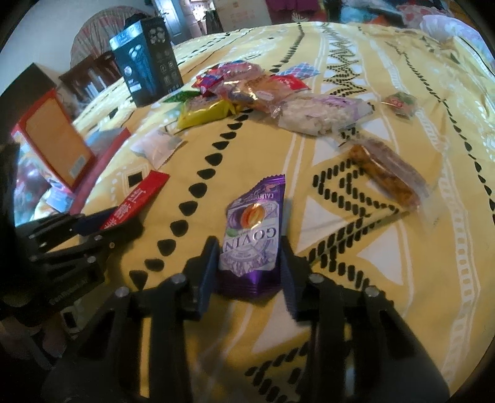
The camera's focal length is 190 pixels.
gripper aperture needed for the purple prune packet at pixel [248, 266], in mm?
Approx. 34 mm
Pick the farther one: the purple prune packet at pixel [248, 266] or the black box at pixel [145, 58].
The black box
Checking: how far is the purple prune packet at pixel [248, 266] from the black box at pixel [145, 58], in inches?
Approx. 15.0 in
